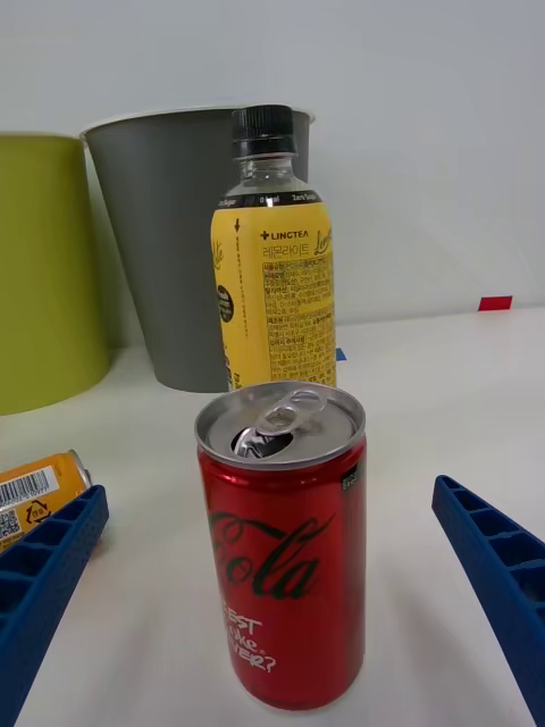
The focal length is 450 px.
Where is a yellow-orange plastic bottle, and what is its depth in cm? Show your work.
Location: (273, 290)
Edges: (213, 249), (331, 244)
Size in the image = √((331 − 213)² + (249 − 244)²) = 118 px
Actual size ≈ 5.8 cm
Distance = focal length × actual size / size in the image = 450 × 5.8 / 118 = 22.1 cm
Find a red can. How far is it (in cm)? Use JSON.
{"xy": [284, 533], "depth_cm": 12.0}
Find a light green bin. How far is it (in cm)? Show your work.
Location: (45, 274)
Edges: (53, 135), (53, 401)
Size in the image = 401 − 135 = 266 px
Actual size ≈ 22.8 cm
Distance = focal length × actual size / size in the image = 450 × 22.8 / 266 = 38.6 cm
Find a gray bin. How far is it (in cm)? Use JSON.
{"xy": [160, 250], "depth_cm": 35.7}
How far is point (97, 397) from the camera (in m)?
0.423
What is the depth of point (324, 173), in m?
0.504
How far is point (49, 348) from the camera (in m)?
0.398
